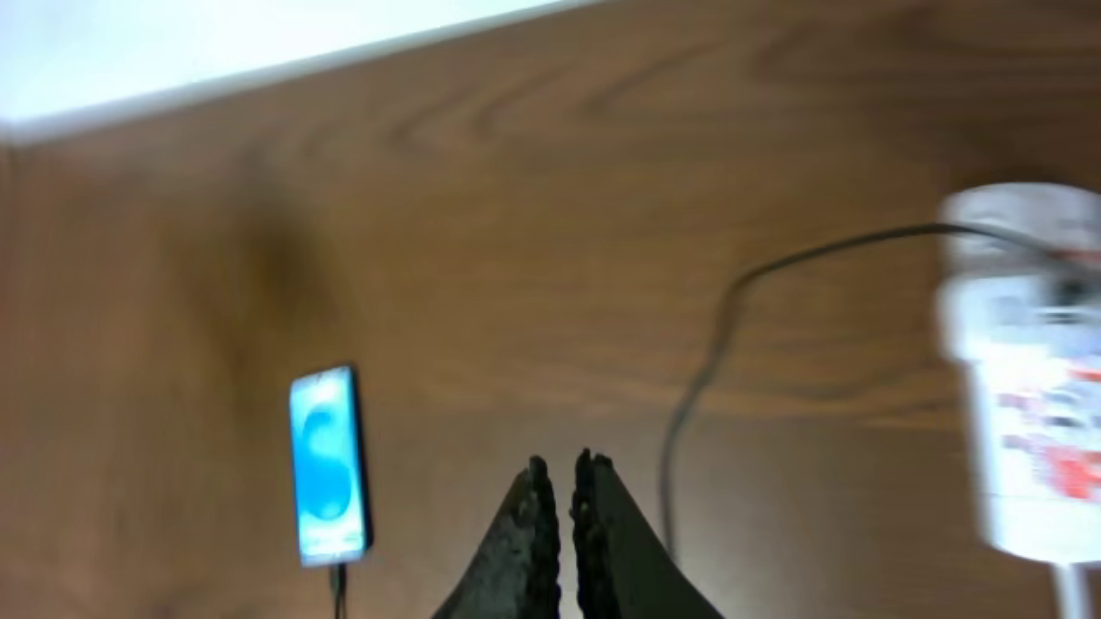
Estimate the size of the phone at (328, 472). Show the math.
Actual size ≈ 16.4 cm
Opposite edges: (319, 373), (337, 563)
Size in the image = √((337 - 319)² + (563 - 373)²) = 191 px
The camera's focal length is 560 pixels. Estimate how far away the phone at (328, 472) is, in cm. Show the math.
Depth = focal length × actual size / size in the image = 560 × 16.4 / 191 = 48.1 cm
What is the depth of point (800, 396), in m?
0.365
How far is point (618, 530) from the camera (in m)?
0.071
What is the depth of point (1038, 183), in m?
0.338
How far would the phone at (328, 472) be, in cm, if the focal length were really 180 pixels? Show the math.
Depth = focal length × actual size / size in the image = 180 × 16.4 / 191 = 15.5 cm
